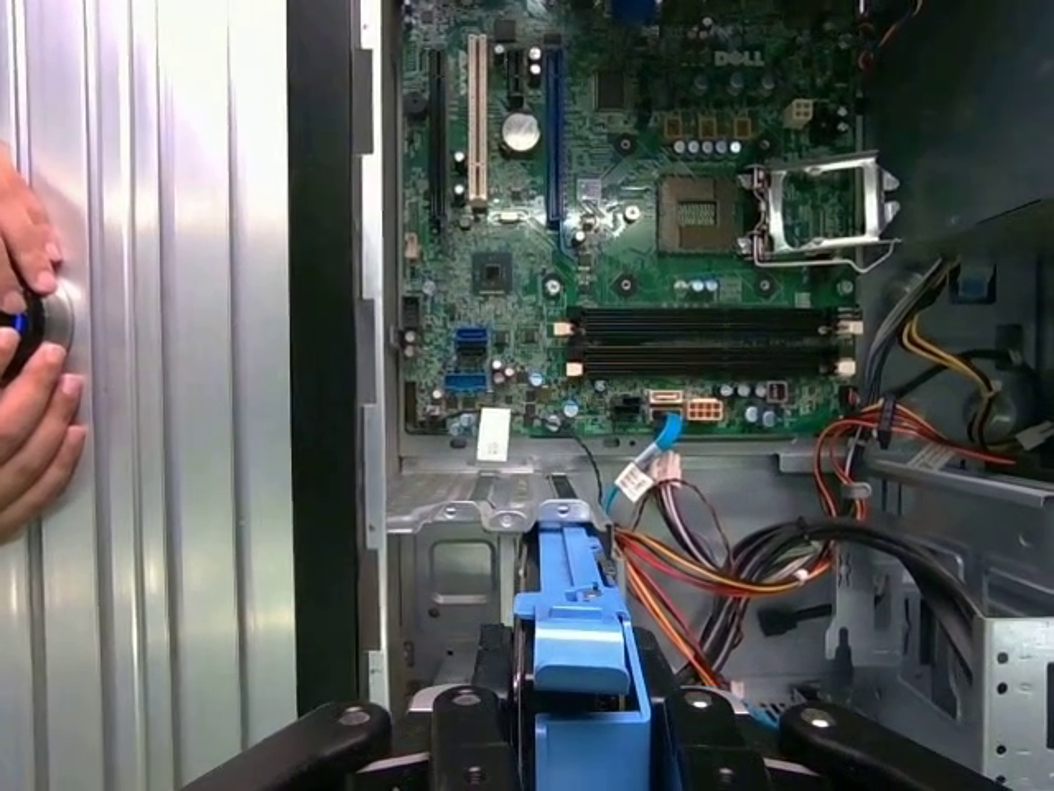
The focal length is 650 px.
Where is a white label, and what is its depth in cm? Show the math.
Location: (491, 449)
Edge pixels: (492, 461), (495, 408)
Size in the image = √((495 - 492)² + (461 - 408)²) = 53 px
Physical size ≈ 2.4 cm
Distance from the camera = focal length × physical size / size in the image = 650 × 2.4 / 53 = 29.4 cm
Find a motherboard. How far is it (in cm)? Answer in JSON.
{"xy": [583, 292], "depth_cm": 34.7}
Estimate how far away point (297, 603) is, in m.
0.19
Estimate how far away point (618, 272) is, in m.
0.35
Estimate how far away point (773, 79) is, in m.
0.34
